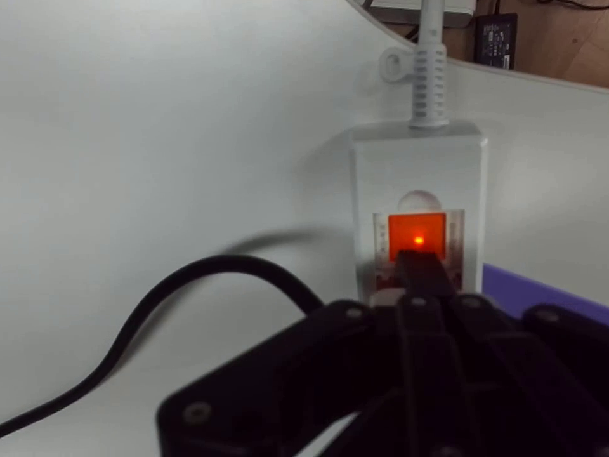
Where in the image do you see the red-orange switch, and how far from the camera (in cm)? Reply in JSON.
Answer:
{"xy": [417, 230], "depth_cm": 17.0}

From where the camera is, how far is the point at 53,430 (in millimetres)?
287

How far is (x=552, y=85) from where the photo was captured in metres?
0.183

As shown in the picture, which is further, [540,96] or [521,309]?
[521,309]

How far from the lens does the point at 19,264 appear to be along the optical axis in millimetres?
243

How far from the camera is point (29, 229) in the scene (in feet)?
0.771

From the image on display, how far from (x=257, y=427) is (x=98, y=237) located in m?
0.174

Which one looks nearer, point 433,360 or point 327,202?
point 433,360

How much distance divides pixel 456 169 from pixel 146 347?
0.618ft

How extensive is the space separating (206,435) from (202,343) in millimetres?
175

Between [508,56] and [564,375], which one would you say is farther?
[508,56]

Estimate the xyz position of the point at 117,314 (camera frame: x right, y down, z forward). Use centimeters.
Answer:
(-9.7, 4.5, 25.0)

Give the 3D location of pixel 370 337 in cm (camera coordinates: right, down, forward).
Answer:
(1.7, 2.8, 11.9)

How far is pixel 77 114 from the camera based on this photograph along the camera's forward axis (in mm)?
210

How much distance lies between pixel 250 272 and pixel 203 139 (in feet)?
0.226

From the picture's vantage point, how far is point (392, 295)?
6.36 inches

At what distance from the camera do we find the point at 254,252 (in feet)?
0.745

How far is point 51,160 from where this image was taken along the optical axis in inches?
8.64
